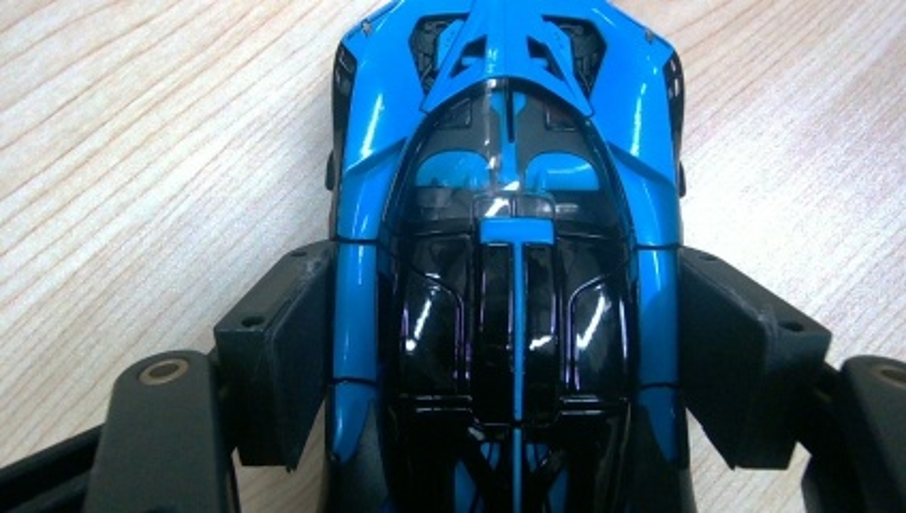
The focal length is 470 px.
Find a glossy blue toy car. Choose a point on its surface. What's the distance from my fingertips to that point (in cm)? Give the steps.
Where the fingertips would meet: pixel (492, 287), depth ≈ 11.4 cm
Glossy blue toy car: pixel (505, 172), depth ≈ 7.3 cm
Ahead = object depth - fingertip depth = 7.3 - 11.4 = -4.1 cm
Right of the fingertips ≈ -0.1 cm
Down from the fingertips ≈ -2.1 cm
Distance = √(ahead² + right² + down²) = √((-4.1)² + (-0.1)² + (-2.1)²) = 4.6 cm
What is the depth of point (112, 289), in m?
0.107
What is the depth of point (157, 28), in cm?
11.6
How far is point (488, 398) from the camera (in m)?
0.067
